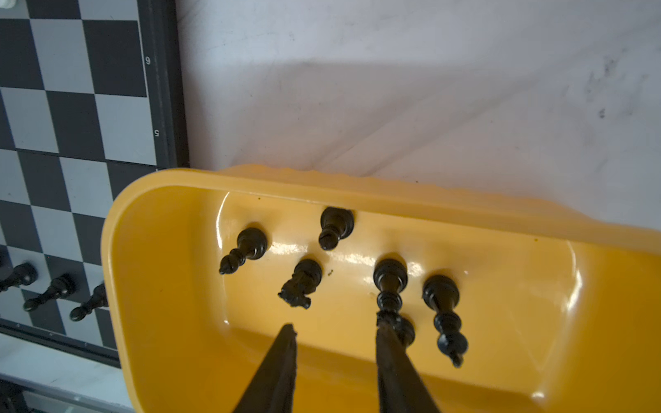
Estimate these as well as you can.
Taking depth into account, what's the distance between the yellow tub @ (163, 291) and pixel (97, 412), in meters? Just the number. 0.252
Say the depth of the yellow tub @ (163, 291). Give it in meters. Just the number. 0.161
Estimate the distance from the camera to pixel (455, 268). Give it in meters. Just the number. 0.158
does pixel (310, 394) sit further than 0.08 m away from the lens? Yes.
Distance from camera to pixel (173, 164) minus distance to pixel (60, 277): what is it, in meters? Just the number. -0.052
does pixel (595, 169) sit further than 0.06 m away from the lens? Yes.
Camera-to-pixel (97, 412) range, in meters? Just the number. 0.302
